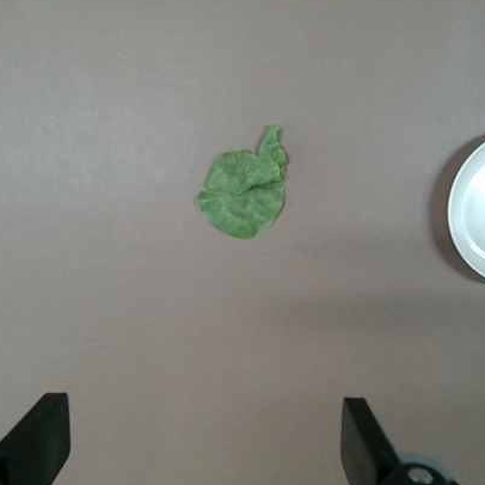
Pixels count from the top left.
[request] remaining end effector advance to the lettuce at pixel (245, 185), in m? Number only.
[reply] 0.429
